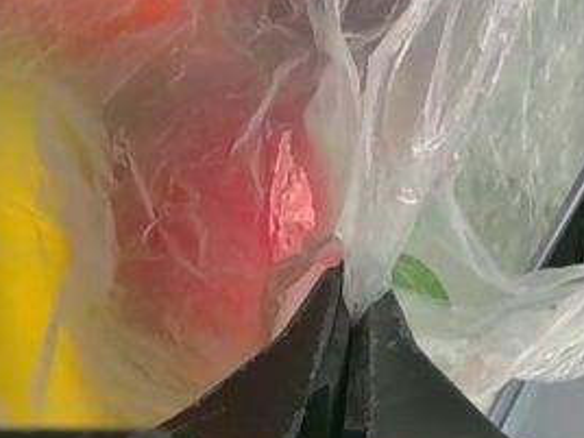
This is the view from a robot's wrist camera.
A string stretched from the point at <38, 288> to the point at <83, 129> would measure 1.3 inches.
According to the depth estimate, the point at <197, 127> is 5.7 inches from the camera.
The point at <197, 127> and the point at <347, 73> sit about 1.1 inches from each other.
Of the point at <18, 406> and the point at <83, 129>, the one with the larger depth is the point at <18, 406>.
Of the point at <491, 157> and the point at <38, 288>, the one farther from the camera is the point at <491, 157>.
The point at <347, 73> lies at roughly 5.3 inches from the camera.
